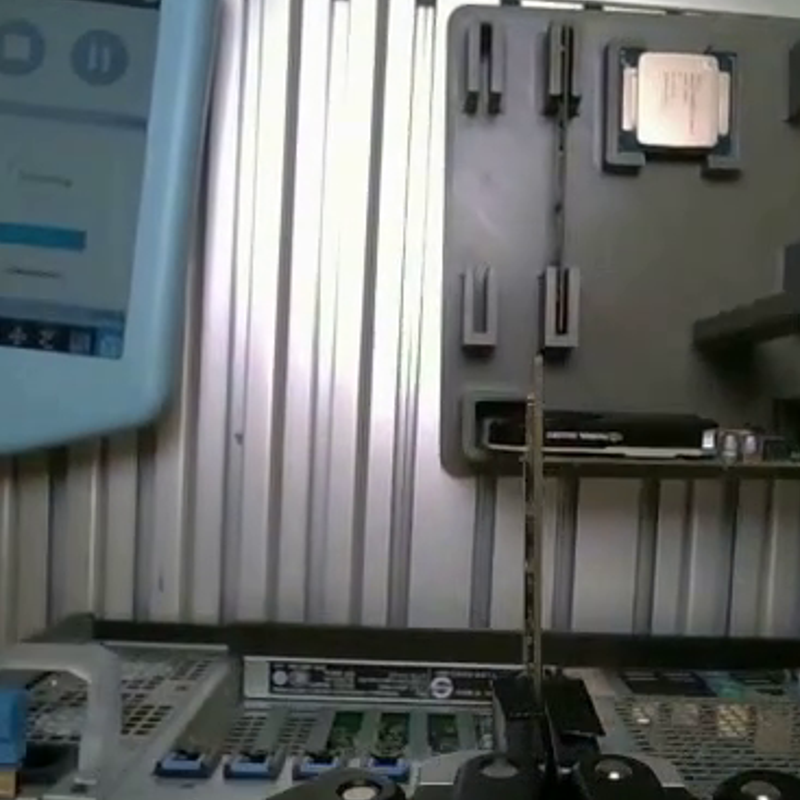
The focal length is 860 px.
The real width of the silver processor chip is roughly 2.0 inches.
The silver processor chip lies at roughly 15.2 inches from the camera.
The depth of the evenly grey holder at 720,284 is 15.9 inches.
